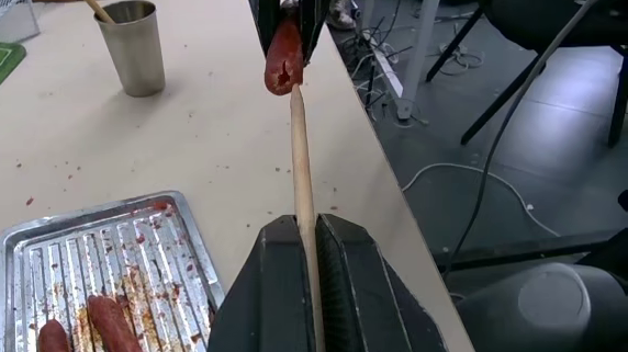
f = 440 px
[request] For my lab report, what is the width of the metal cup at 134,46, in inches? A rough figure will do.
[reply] ~2 in
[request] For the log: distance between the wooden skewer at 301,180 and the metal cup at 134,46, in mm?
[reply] ~404 mm
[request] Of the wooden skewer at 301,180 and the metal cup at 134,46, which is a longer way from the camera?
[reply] the metal cup
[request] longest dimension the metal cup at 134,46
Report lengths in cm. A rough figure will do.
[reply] ~10 cm
